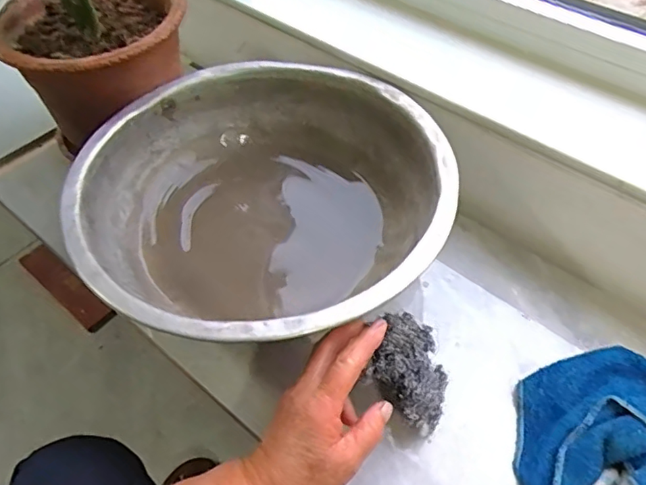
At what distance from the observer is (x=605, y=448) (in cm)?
42.0

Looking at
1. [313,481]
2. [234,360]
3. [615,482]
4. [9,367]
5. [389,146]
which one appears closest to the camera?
[313,481]

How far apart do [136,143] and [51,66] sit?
14.1 cm

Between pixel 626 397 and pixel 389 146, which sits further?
pixel 389 146

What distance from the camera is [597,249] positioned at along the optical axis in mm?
566

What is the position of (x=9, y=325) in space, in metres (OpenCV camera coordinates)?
(-0.700, 0.185, 1.178)

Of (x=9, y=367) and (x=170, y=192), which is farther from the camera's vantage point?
(x=9, y=367)

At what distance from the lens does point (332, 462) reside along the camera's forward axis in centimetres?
36.8

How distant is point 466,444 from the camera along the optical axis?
45.3 cm

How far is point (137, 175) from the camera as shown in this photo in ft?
2.042

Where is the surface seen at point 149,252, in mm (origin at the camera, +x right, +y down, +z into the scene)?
(-186, 11, 572)

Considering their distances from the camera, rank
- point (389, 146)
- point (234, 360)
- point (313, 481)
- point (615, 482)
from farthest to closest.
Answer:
point (389, 146) → point (234, 360) → point (615, 482) → point (313, 481)

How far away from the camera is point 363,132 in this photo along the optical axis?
2.045 feet

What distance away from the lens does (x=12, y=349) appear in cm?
115.0

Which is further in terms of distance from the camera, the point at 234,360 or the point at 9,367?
the point at 9,367

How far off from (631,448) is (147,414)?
2.651 feet

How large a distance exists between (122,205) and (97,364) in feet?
2.174

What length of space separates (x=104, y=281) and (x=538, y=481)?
14.60 inches

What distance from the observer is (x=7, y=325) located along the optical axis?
3.871 ft

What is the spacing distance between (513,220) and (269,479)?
380 millimetres

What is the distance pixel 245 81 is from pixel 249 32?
0.365ft

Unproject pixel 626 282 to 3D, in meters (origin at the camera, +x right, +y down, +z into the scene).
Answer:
(0.310, 0.041, 0.560)

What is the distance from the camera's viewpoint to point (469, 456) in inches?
17.61
